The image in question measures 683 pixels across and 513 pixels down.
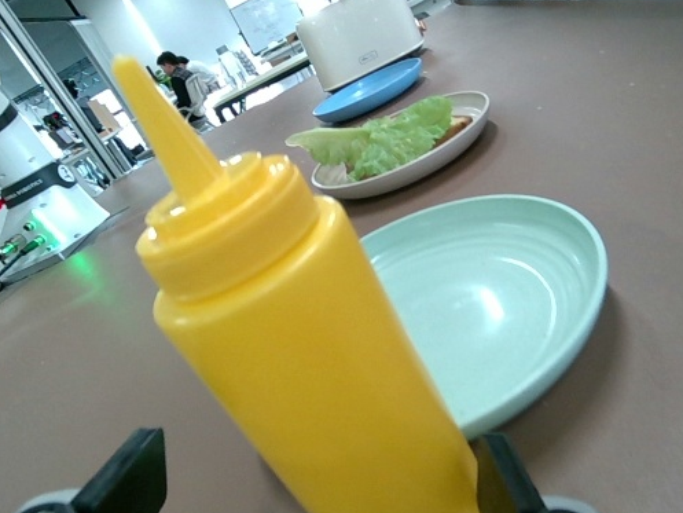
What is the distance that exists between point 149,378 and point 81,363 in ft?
0.422

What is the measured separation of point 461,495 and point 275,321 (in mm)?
80

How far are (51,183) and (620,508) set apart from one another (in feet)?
3.432

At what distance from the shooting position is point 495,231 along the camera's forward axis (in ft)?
1.057

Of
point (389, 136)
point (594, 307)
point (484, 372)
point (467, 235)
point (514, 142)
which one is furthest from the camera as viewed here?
point (389, 136)

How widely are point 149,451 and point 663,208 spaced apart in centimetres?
28.2

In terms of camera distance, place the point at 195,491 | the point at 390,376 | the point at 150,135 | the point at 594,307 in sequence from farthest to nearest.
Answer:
the point at 195,491, the point at 594,307, the point at 390,376, the point at 150,135

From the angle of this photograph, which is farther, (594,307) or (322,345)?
(594,307)

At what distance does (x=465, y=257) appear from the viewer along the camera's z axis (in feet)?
1.060

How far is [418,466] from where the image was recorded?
0.435 feet

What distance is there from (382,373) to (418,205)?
0.333 metres

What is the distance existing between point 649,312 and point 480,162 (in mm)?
252

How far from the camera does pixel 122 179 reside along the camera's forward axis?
61.07 inches

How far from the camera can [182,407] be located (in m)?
0.346

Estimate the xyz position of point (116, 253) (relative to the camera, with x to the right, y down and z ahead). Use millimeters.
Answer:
(-332, -4, 796)

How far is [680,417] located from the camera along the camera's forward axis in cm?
18.4

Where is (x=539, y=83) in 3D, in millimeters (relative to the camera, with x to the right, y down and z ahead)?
(214, -187, 564)

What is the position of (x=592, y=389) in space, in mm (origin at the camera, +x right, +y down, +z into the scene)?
(101, 54, 210)

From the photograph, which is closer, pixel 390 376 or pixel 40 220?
pixel 390 376

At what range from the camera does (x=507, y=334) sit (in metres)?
0.250

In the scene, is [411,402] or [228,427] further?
[228,427]

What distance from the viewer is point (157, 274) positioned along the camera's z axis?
10.4 centimetres

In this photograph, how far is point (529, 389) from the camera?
18.9cm
